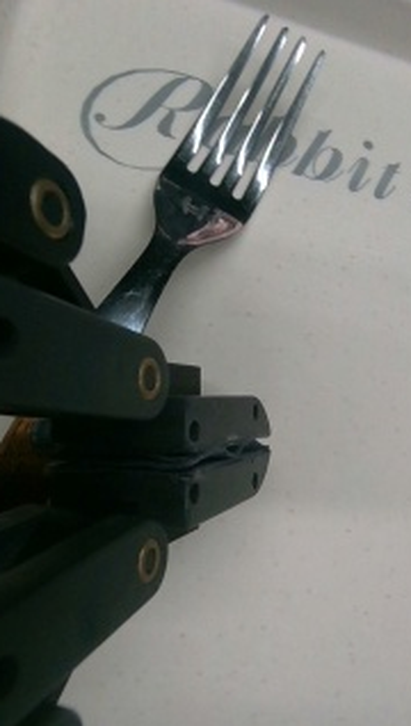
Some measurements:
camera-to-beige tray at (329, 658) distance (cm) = 10.2
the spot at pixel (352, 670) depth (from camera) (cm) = 10.2
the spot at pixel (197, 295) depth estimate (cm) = 12.0
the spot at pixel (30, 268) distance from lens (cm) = 6.3
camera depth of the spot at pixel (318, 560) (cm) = 10.8
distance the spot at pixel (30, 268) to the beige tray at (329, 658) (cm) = 9.9
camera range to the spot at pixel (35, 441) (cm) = 8.8
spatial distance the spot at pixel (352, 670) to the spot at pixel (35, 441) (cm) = 8.4
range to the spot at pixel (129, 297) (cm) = 11.4
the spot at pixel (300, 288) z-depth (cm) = 12.6
